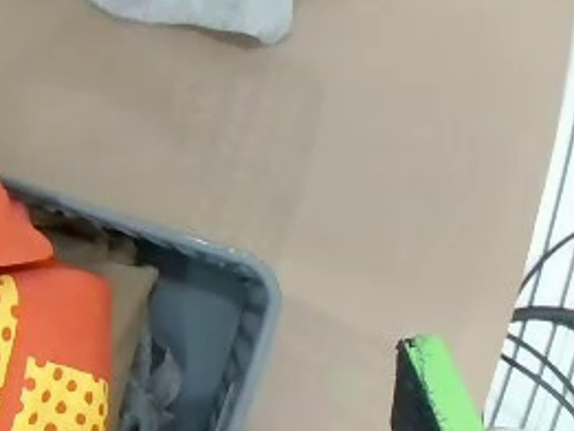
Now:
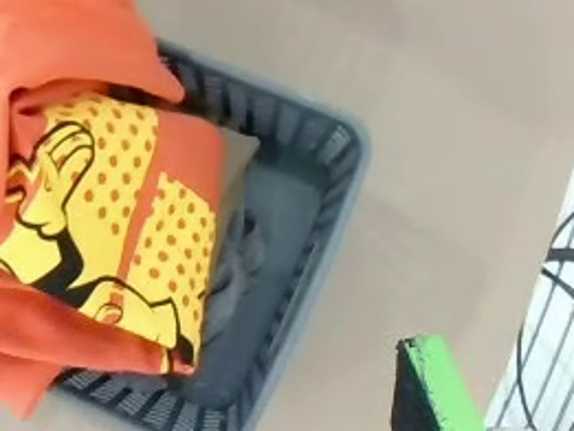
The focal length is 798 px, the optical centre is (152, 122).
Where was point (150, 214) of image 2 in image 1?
[19, 409]
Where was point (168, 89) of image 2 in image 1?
[28, 252]
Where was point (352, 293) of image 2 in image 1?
[284, 412]
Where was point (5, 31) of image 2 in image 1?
out of view
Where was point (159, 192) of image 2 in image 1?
[28, 382]
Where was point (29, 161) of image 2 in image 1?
out of view
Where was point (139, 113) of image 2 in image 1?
out of view
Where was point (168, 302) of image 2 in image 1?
out of view
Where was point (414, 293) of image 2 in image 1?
[354, 406]
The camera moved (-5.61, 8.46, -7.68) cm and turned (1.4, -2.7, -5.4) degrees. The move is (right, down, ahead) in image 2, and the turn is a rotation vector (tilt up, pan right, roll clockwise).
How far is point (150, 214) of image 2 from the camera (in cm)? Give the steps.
Same point in image 1: (19, 409)
Lens distortion: too large to triangulate
Depth ≈ 42.1 cm
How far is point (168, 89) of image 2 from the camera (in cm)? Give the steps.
Same point in image 1: (28, 252)
Lens distortion: small
Corrected for the turn = (28, 252) rotated by (-1.4, 2.7, 5.4) degrees = (53, 261)
Parallax in y = 261 - 89 = 172 px
Pixels from centre = 261 - 122 = 139 px
Depth = (focal length * move down - pixels from centre * move ahead) / parallax = (798 * 8.46 - 139 * (-7.68)) / 172 = (6751.08 - (-1067.52)) / 172 = 7818.6 / 172 = 45.5 cm
